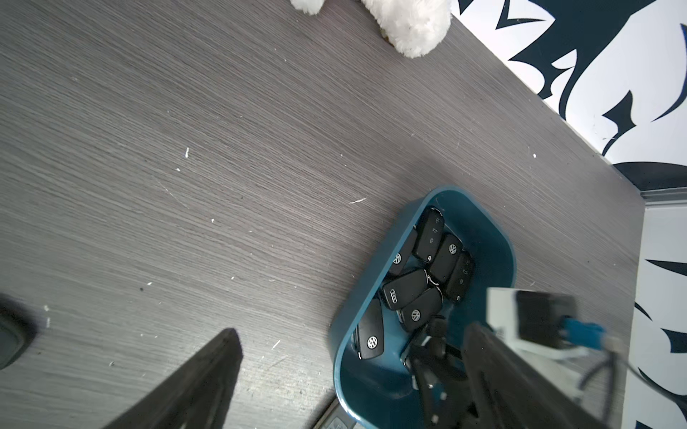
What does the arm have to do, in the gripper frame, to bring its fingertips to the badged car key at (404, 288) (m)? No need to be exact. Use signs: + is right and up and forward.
(0.07, -0.12, 0.16)
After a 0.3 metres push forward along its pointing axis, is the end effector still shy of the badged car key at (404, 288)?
No.
